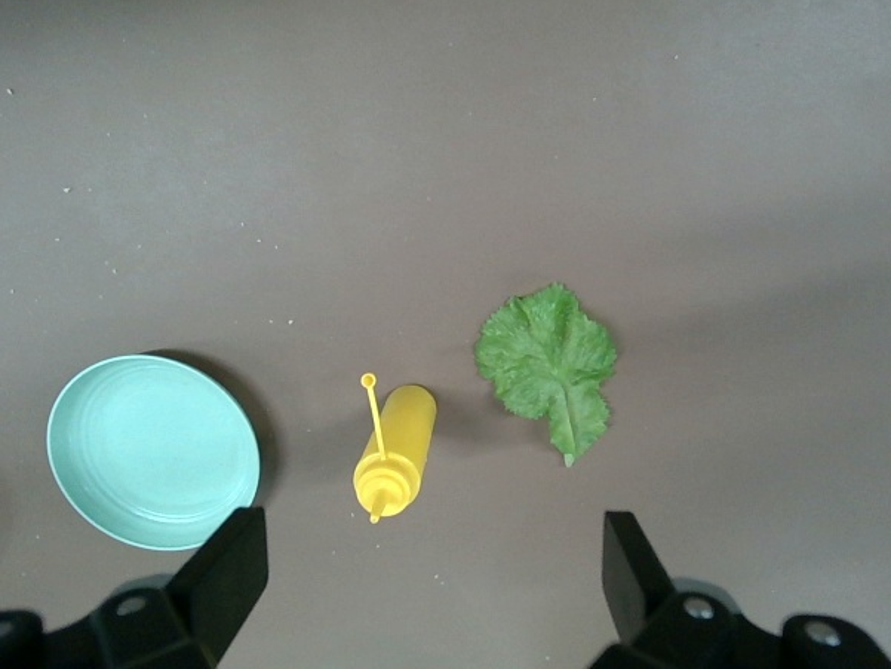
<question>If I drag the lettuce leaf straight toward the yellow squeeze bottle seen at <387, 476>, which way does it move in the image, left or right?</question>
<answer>left</answer>
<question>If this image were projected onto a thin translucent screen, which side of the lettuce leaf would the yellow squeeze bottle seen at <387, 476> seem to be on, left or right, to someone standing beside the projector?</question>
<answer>left</answer>
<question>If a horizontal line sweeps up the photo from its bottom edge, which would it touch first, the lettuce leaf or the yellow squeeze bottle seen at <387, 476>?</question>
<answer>the yellow squeeze bottle</answer>
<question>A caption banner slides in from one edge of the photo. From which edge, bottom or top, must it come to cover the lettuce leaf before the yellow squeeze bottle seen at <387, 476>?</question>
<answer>top</answer>
